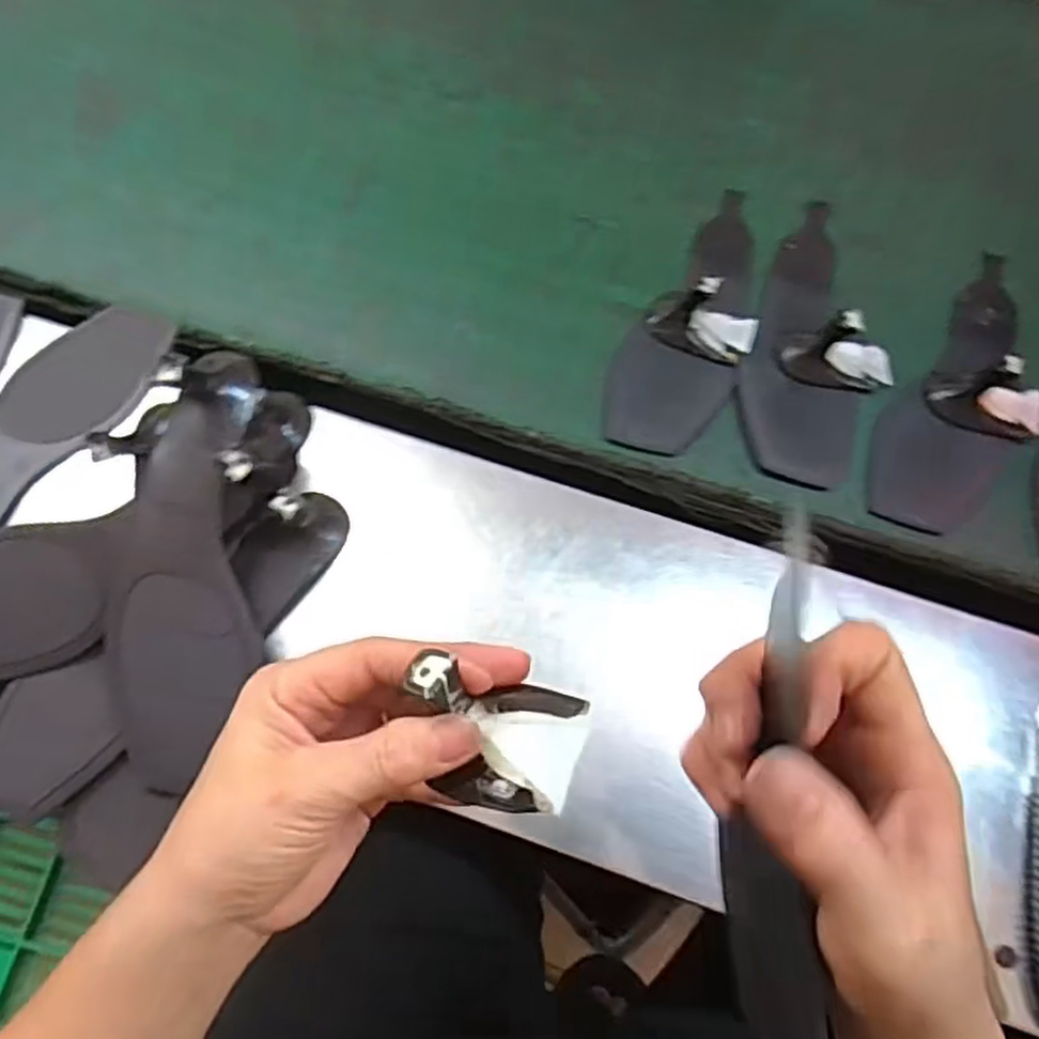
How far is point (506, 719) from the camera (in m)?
0.252
